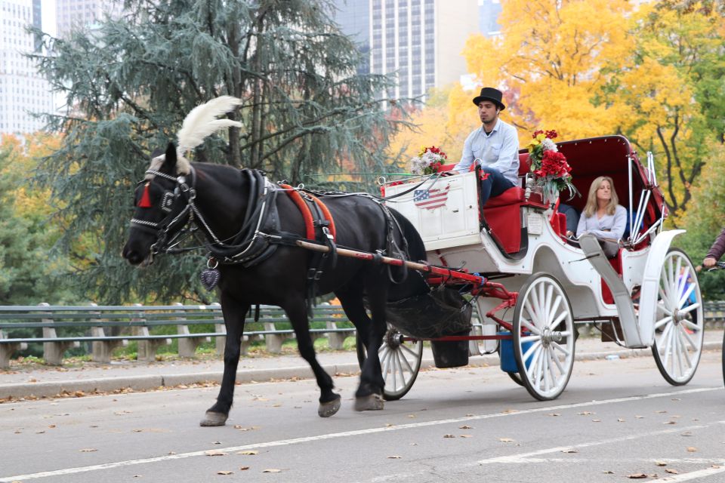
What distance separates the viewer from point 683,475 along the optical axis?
5.44m

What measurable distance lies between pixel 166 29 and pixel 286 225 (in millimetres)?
14352

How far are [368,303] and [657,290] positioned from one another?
11.2 feet

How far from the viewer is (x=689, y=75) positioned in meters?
33.8

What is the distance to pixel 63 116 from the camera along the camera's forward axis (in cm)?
2084

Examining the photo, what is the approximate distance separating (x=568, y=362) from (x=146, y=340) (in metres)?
8.67

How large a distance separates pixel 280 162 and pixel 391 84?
3143mm

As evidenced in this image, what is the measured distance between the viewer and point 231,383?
7.93 meters

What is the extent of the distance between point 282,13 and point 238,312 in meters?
16.4

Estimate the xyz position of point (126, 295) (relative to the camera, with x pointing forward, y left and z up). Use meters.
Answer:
(22.00, 5.25, -1.20)

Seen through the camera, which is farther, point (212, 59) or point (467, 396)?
point (212, 59)

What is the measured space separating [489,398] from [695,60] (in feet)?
90.2

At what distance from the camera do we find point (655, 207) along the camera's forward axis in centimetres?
1149

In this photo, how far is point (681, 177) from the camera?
1369 inches

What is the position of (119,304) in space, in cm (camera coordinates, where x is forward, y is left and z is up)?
(2191, 538, -140)

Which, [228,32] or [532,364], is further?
[228,32]

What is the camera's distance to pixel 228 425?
805 cm

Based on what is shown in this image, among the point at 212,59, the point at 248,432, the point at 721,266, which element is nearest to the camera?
the point at 248,432

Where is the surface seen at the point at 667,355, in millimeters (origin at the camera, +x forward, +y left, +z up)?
(10828, -3347, -1254)

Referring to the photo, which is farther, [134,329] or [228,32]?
[228,32]

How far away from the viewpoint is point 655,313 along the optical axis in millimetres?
10555

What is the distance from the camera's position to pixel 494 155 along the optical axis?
33.1ft

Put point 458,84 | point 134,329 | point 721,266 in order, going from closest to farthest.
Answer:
point 721,266, point 134,329, point 458,84
